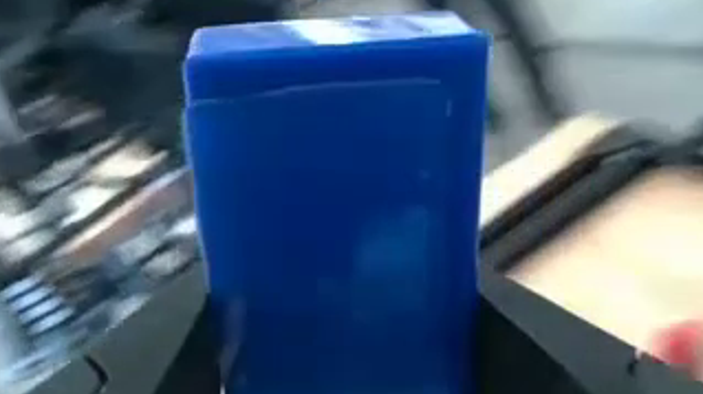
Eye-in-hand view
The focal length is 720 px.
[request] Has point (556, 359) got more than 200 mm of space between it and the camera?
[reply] No
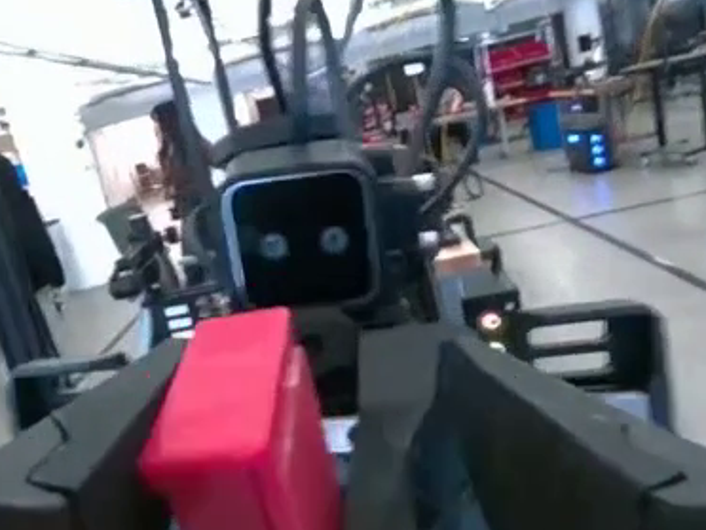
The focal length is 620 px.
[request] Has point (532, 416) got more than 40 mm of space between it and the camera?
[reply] Yes
